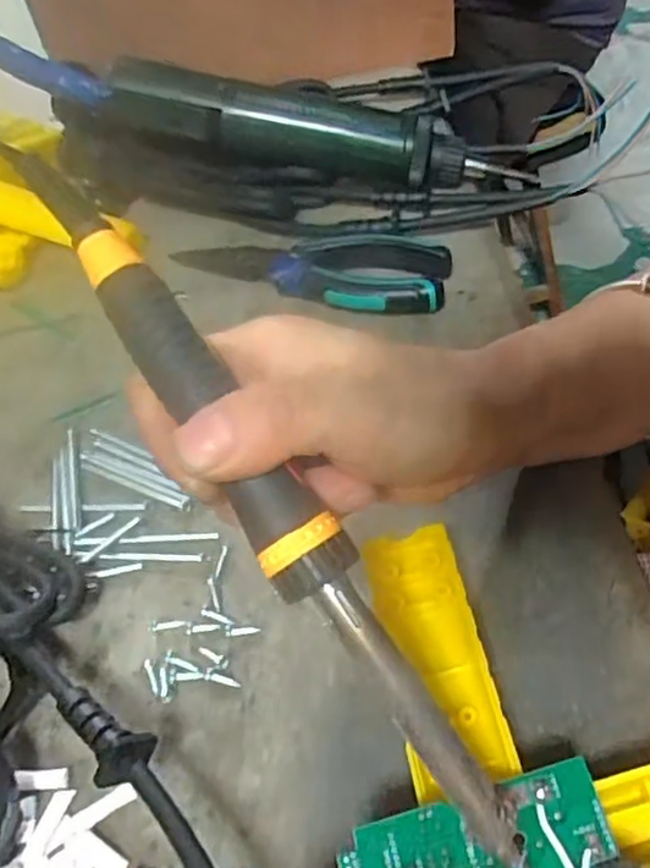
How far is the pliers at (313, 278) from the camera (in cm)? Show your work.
Opposite edges: (173, 260), (452, 260)
Actual size across the view ≈ 15.5 cm
Size in the image = 452 - 173 = 279 px
Focal length ≈ 730 px
Distance = focal length · actual size / size in the image = 730 · 15.5 / 279 = 40.6 cm
